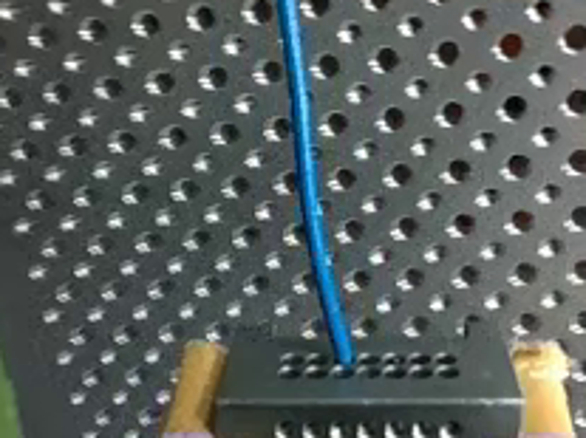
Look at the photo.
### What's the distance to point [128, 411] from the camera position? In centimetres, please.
Around 36.7 centimetres

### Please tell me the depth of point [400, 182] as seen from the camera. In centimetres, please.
Around 29.6 centimetres

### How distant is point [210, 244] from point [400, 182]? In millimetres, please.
Around 77 millimetres

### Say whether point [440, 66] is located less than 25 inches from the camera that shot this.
Yes

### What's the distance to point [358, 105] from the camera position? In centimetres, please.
Around 28.7 centimetres

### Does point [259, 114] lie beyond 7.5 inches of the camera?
Yes

